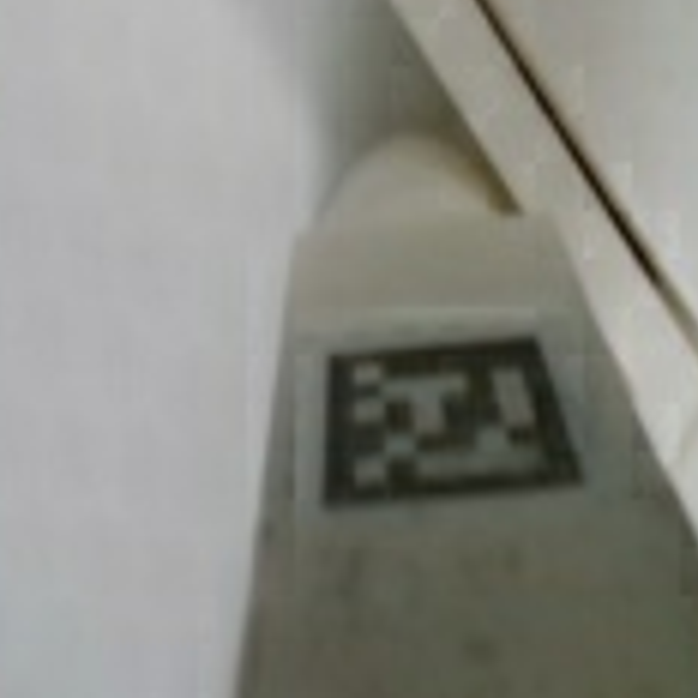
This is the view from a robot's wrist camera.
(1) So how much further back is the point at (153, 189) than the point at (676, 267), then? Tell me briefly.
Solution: Something like 2.3 cm.
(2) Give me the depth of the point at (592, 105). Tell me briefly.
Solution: Roughly 11.2 cm from the viewpoint.
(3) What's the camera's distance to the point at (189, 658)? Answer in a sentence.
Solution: It's 14.9 cm away.
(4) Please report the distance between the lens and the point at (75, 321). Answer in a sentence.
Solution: Its depth is about 14.2 cm.
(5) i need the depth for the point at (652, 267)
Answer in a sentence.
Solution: It's about 11.7 cm away.
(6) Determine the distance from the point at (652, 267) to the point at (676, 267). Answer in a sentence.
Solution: I'd say 0.3 cm.
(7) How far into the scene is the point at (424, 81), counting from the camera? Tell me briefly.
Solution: 13.6 cm.
